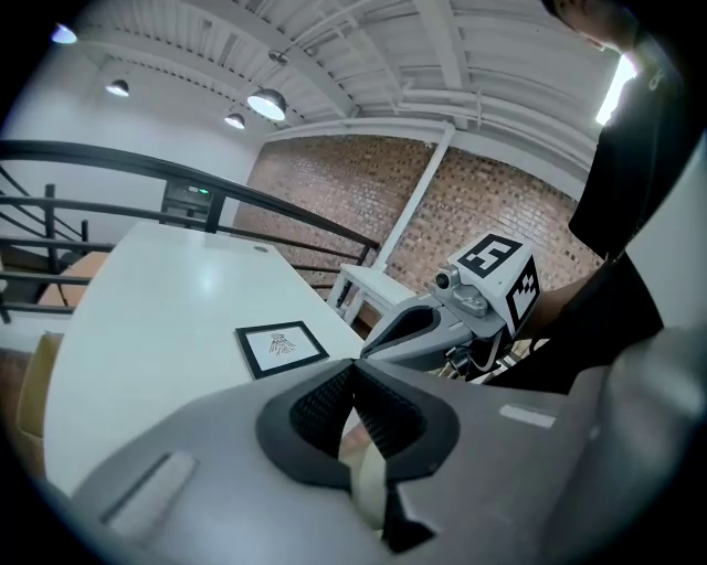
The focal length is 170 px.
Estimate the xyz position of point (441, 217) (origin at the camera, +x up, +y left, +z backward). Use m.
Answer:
(0.651, -0.916, -1.544)

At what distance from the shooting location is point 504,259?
0.13 m

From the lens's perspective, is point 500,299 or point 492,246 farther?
point 492,246

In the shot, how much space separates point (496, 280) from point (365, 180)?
238.7cm

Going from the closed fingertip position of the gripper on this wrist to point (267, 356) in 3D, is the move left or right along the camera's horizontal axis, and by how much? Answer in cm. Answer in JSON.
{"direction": "left", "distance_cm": 15.3}

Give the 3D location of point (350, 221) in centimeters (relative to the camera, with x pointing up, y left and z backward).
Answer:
(80.9, 2.2, -218.2)

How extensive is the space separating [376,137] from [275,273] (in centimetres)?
259.0

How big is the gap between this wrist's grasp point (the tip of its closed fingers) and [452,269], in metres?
0.13

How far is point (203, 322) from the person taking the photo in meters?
0.24

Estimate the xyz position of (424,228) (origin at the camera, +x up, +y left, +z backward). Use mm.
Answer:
(550, -763, -1639)

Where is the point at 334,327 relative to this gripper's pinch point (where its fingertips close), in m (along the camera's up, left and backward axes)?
(-0.072, 0.057, -0.330)

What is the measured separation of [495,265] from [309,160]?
143.81 inches

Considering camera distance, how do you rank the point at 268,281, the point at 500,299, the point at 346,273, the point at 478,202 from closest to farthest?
the point at 500,299, the point at 268,281, the point at 346,273, the point at 478,202

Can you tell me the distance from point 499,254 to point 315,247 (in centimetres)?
122.2

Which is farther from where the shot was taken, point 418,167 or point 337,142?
point 337,142

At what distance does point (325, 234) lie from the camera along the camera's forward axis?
2.46 m

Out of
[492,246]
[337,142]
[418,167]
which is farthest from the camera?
[337,142]

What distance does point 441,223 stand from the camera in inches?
60.83

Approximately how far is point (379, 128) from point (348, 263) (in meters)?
2.03

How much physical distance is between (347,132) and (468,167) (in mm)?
2070

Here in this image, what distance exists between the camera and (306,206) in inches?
107.29

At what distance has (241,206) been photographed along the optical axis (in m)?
4.64

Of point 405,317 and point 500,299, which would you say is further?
point 405,317

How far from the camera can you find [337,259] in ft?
7.59

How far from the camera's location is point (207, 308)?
0.870 ft

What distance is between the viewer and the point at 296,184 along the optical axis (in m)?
2.95

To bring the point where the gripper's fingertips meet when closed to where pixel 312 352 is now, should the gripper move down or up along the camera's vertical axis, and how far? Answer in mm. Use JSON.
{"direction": "down", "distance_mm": 89}
